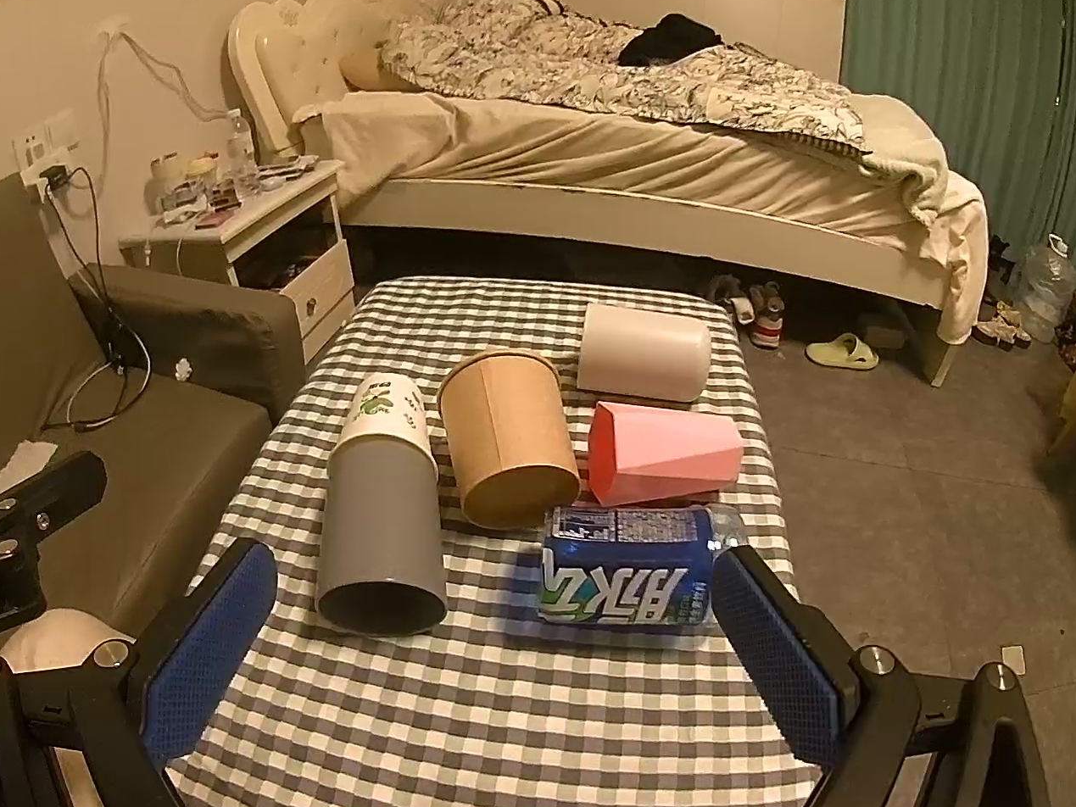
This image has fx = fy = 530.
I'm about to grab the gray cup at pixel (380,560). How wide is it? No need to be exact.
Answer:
Approximately 6 cm
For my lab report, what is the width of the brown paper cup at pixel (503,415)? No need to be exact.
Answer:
Approximately 7 cm
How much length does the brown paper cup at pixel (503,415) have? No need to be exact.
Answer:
Approximately 11 cm
